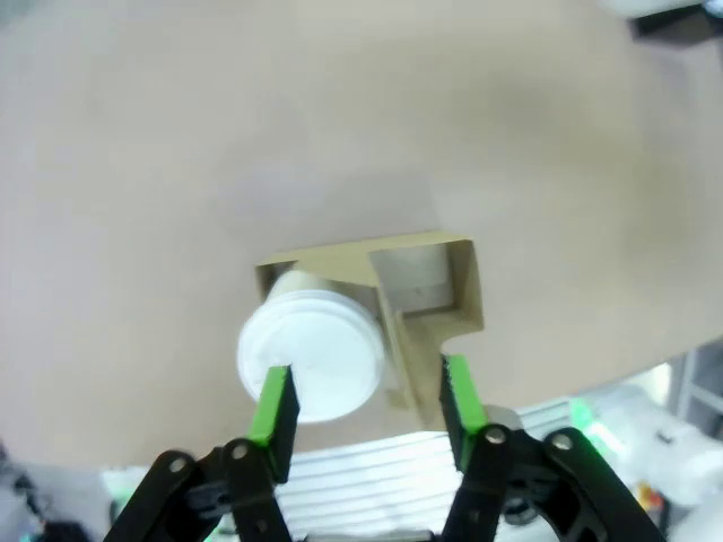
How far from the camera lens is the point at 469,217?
1.358 feet

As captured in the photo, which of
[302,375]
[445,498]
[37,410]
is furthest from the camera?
[445,498]

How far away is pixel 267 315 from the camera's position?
23.4 cm

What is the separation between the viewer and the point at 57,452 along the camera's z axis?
41.7cm

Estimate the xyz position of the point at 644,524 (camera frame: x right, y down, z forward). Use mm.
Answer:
(68, 59, 68)

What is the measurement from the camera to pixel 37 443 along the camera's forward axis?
413 mm

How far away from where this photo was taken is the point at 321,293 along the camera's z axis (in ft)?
0.787

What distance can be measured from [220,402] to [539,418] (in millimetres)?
516

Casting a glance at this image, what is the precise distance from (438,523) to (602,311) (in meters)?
0.480

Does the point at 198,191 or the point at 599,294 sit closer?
the point at 198,191

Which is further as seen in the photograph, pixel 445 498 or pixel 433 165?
pixel 445 498

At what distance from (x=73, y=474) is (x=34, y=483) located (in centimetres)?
34.2

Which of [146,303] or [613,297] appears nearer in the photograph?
[146,303]

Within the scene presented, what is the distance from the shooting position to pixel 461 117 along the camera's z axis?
39.6 cm

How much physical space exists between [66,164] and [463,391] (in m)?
0.467

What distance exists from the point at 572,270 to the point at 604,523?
414 millimetres

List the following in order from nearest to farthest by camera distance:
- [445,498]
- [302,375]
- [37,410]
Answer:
[302,375]
[37,410]
[445,498]

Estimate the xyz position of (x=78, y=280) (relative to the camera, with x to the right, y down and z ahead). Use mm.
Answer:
(-321, 4, 388)

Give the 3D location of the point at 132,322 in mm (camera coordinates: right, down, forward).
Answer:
(-252, 50, 402)

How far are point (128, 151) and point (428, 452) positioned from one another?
1.969 feet

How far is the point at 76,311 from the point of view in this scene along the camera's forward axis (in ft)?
1.290

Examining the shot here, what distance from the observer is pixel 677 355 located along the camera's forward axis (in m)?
0.475

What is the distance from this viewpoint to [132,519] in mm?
79
